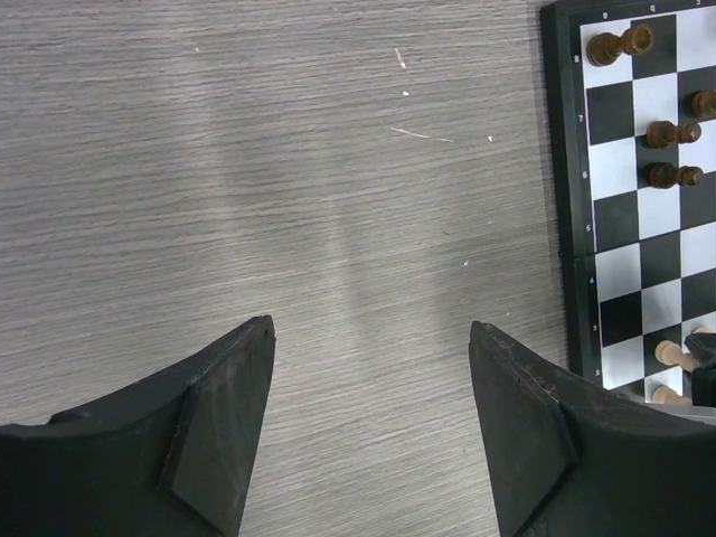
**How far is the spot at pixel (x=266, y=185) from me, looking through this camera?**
around 25.0cm

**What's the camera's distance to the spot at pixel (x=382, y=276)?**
around 27.5cm

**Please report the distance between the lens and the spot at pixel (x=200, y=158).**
around 24.0cm

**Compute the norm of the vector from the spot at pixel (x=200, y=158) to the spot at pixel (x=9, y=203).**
around 8.7cm

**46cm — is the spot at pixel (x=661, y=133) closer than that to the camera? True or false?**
true

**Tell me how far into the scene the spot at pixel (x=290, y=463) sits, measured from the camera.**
around 28.5cm

